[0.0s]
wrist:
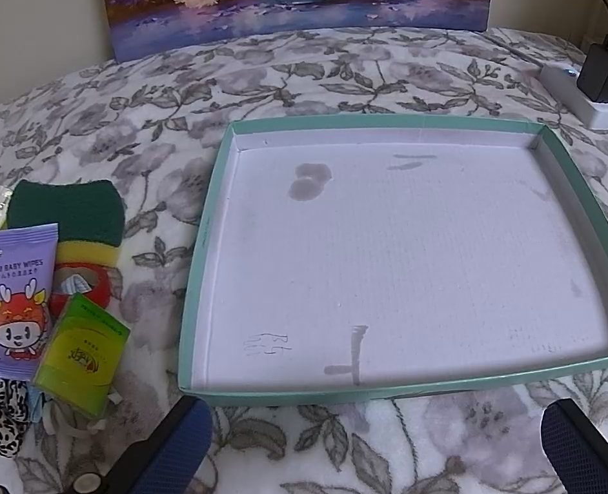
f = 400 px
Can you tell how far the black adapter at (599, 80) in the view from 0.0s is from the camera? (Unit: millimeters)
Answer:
328
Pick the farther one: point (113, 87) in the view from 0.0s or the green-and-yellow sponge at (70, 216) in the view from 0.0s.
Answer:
point (113, 87) in the view from 0.0s
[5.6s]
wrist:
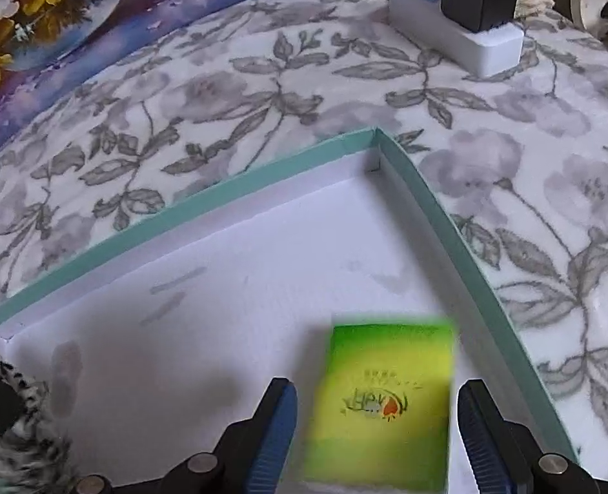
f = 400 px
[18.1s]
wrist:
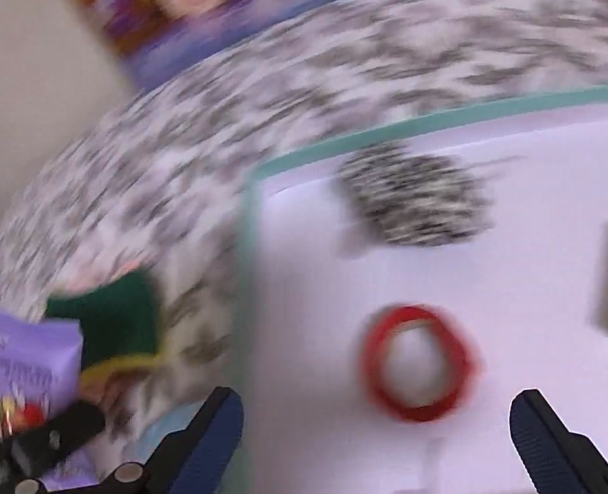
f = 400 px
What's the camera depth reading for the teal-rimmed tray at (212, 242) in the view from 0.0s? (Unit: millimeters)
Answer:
278
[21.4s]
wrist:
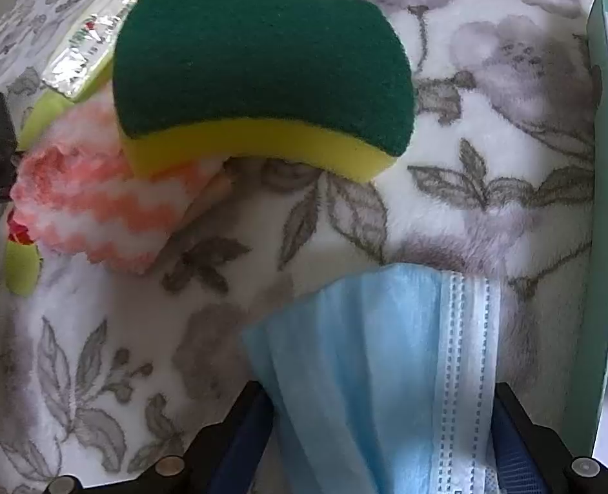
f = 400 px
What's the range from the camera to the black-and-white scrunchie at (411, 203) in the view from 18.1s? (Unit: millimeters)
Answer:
178
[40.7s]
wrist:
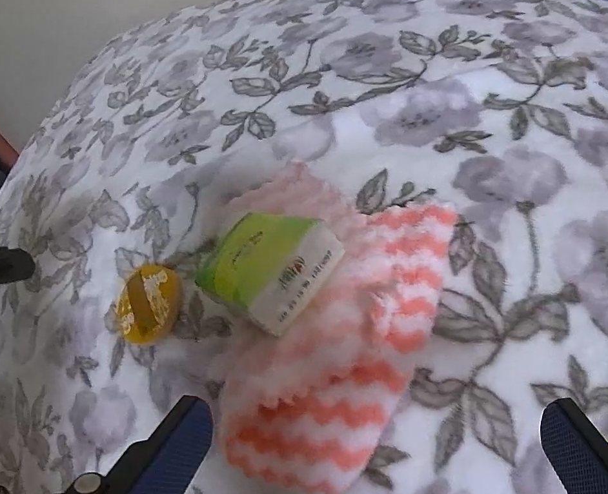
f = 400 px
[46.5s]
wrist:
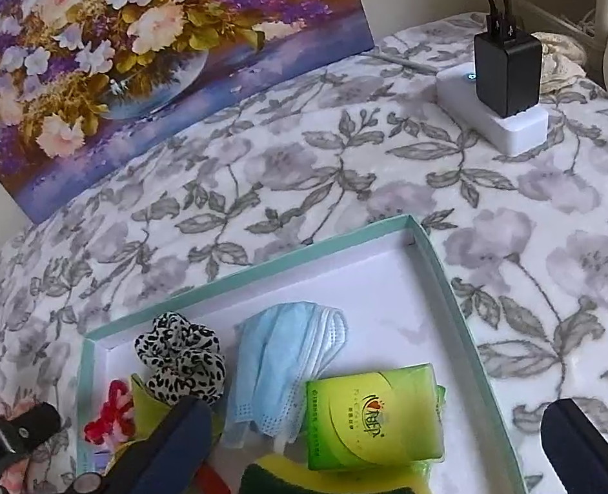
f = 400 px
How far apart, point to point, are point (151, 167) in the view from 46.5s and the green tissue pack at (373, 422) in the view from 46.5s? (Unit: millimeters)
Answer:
432
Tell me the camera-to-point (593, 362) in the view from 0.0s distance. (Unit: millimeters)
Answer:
174
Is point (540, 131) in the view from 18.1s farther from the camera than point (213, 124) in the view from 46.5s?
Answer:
no
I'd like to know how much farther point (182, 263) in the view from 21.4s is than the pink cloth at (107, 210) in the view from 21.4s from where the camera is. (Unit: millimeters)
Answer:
30
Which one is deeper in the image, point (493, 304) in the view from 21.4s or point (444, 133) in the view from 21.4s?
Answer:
point (444, 133) in the view from 21.4s
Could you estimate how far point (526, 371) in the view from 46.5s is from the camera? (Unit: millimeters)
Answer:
195
